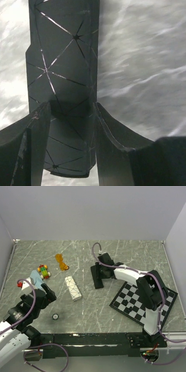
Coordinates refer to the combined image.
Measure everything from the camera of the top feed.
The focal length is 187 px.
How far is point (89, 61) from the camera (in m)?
0.141
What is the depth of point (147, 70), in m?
0.161
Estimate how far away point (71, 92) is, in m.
0.148
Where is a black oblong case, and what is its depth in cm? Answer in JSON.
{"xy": [62, 31], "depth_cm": 13.8}
